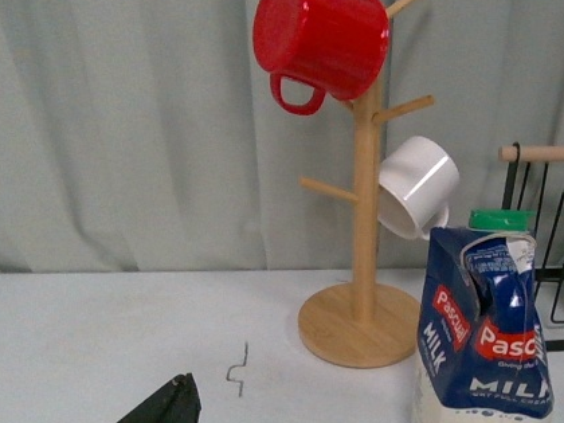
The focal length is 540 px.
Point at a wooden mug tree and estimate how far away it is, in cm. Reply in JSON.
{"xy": [363, 219], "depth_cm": 45.1}
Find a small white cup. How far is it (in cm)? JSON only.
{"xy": [415, 185], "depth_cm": 45.2}
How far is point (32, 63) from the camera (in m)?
0.46
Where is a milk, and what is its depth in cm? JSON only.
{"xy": [484, 382], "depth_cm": 27.1}
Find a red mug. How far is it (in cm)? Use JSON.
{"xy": [318, 34], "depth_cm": 33.3}
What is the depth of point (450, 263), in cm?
28.0
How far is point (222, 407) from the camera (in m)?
0.43
